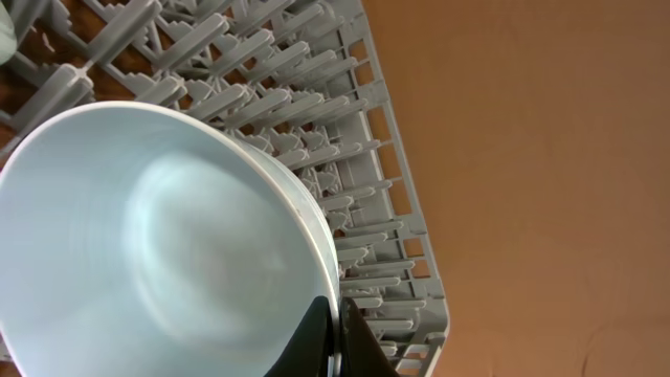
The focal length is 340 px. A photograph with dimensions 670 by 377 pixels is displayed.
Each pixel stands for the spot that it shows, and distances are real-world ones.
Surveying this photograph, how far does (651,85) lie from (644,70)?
0.02m

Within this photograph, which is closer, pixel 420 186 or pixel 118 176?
pixel 118 176

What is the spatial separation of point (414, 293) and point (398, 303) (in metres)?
0.04

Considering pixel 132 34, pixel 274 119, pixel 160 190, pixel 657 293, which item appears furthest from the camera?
pixel 657 293

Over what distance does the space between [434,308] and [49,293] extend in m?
0.44

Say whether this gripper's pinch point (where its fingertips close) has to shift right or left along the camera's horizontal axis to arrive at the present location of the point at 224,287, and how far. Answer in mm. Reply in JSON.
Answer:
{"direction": "left", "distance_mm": 51}

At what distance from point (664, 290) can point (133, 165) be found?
1.876 ft

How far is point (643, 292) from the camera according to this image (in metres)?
0.42

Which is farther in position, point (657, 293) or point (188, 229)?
point (657, 293)

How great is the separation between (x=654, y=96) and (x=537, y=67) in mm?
125

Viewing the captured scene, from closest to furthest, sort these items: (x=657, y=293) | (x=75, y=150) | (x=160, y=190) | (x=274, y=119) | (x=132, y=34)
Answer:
(x=75, y=150) < (x=160, y=190) < (x=132, y=34) < (x=274, y=119) < (x=657, y=293)

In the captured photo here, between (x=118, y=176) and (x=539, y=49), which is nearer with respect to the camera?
(x=118, y=176)

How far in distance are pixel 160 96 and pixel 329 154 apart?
21.8 cm

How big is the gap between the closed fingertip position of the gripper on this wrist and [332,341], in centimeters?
1.6

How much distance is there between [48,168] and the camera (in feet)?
0.36

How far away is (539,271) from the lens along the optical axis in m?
0.47

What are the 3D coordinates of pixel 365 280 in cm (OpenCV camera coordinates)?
(4.2, 11.3, 41.5)

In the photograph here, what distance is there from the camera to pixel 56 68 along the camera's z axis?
20.8cm

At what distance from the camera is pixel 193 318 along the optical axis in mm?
157

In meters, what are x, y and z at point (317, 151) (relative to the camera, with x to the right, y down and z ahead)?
(-0.016, -0.043, 0.399)

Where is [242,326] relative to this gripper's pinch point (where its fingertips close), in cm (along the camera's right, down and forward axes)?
(-4.2, 3.1, 6.6)

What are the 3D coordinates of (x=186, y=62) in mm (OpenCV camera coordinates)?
(-128, -111, 299)

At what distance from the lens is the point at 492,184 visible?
477mm

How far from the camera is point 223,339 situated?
0.520 feet

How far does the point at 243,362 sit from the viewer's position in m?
0.15

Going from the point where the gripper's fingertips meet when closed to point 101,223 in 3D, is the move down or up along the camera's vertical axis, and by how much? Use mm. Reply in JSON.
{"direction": "up", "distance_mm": 20}

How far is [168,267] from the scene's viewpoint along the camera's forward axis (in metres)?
0.15
